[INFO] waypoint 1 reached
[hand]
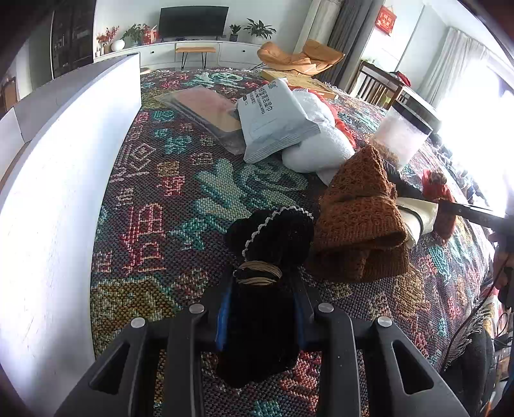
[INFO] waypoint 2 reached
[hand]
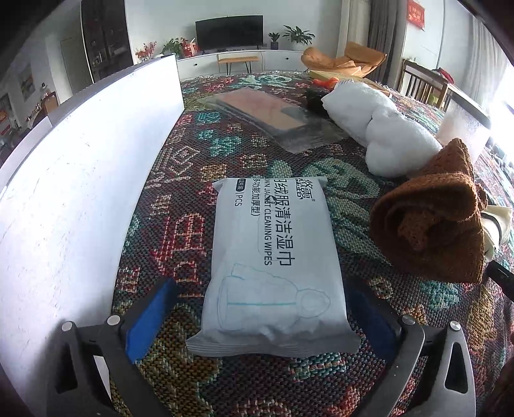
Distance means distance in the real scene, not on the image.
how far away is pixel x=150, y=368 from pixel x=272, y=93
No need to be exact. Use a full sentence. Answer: The distance of pixel x=272, y=93 from pixel x=150, y=368 is about 0.39 meters.
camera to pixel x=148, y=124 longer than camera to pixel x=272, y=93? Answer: no
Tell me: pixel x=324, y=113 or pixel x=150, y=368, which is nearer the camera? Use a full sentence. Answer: Checking pixel x=324, y=113 against pixel x=150, y=368, the one with less depth is pixel x=150, y=368.
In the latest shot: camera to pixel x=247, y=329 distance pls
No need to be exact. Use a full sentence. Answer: Measured from the camera, pixel x=247, y=329 is 0.08 meters away.
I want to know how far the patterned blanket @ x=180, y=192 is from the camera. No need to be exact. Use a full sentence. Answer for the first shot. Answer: The range from the camera to the patterned blanket @ x=180, y=192 is 0.17 meters.
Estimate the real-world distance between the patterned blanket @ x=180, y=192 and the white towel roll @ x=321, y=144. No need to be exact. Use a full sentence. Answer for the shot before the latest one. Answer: The 3D distance between the patterned blanket @ x=180, y=192 and the white towel roll @ x=321, y=144 comes to 0.14 meters.
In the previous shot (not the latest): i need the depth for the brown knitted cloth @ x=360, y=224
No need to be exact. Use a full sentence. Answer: The distance between the lens and the brown knitted cloth @ x=360, y=224 is 0.12 meters.
